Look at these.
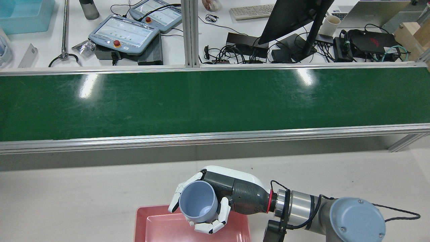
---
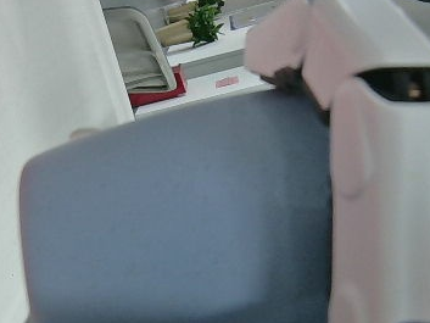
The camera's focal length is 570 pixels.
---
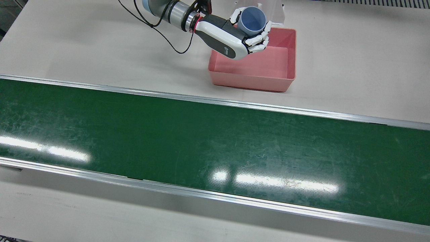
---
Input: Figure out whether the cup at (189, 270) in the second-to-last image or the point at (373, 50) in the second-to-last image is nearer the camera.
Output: The point at (373, 50) in the second-to-last image is closest.
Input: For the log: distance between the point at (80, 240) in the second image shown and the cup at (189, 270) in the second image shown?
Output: ~24 millimetres
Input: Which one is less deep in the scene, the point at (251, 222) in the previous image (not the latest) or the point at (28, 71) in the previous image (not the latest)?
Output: The point at (251, 222) in the previous image (not the latest), it seems.
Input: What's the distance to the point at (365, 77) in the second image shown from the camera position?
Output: Depth: 94 millimetres.
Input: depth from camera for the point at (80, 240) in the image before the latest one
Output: About 118 millimetres from the camera.
